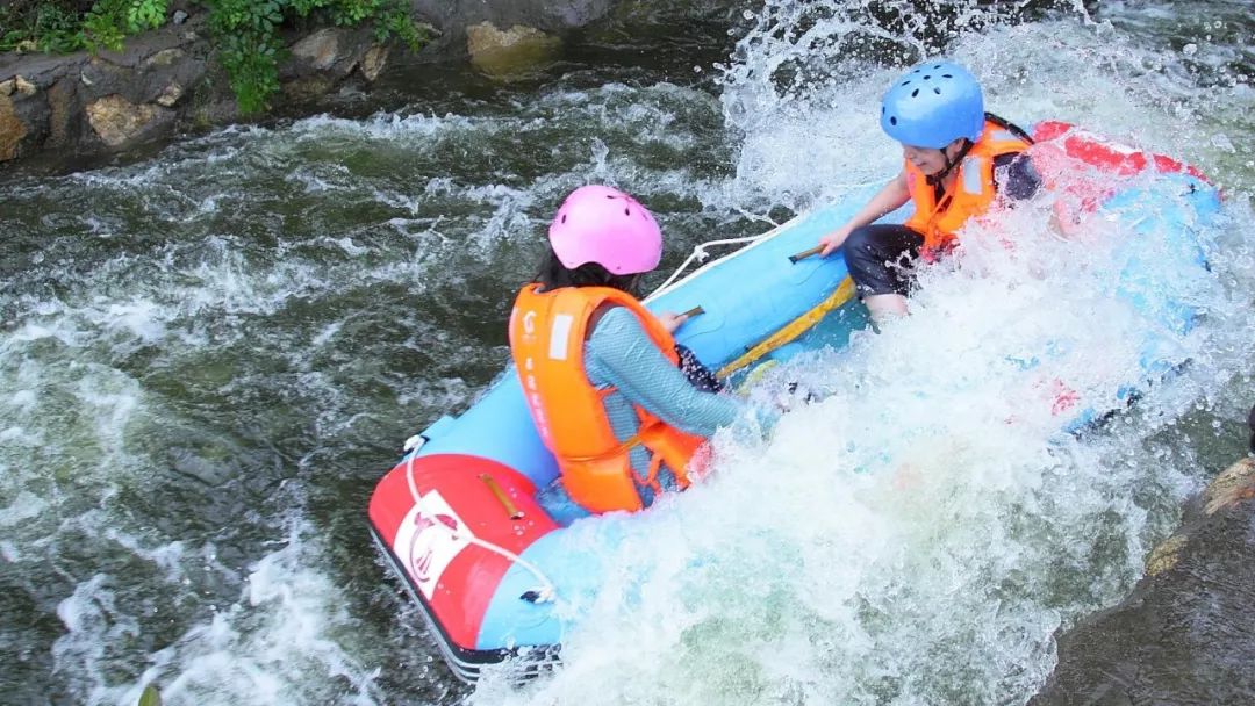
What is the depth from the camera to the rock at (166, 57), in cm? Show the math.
Opposite edges: (144, 62), (183, 53)
Physical size parallel to the image plane ≈ 27.0 cm
Apparent size = √((183 − 144)² + (62 − 53)²) = 40 px
Focal length ≈ 1080 px
Distance from the camera = focal length × physical size ÷ apparent size = 1080 × 27.0 ÷ 40 = 729.0 cm
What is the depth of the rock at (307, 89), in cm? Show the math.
Opposite edges: (283, 93), (334, 82)
Physical size parallel to the image plane ≈ 36.4 cm
Apparent size = √((334 − 283)² + (93 − 82)²) = 52 px
Distance from the camera = focal length × physical size ÷ apparent size = 1080 × 36.4 ÷ 52 = 756.0 cm
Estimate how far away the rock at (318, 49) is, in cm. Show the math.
Opposite edges: (291, 49), (339, 49)
Physical size parallel to the image plane ≈ 34.2 cm
Apparent size = 339 − 291 = 48 px
Distance from the camera = focal length × physical size ÷ apparent size = 1080 × 34.2 ÷ 48 = 769.5 cm
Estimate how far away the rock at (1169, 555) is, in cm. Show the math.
Opposite edges: (1145, 575), (1187, 536)
Physical size parallel to the image plane ≈ 17.5 cm
Apparent size = √((1187 − 1145)² + (575 − 536)²) = 57 px
Distance from the camera = focal length × physical size ÷ apparent size = 1080 × 17.5 ÷ 57 = 331.6 cm
